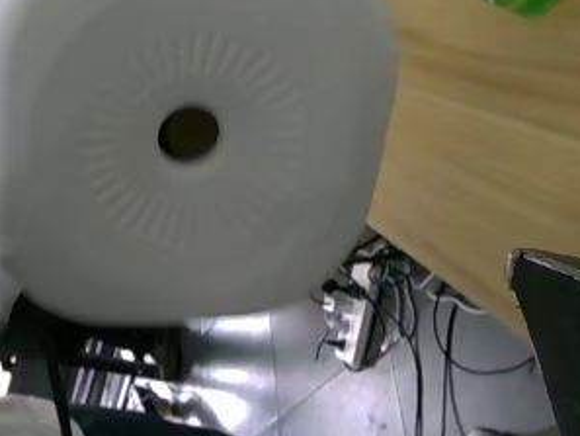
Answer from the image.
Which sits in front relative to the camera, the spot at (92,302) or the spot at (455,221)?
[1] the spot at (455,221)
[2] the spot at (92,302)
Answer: 2
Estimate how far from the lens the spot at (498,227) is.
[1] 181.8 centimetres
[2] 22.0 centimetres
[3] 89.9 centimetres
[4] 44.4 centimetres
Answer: 4
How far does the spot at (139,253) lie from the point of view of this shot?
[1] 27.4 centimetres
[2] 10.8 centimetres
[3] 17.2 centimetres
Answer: 2
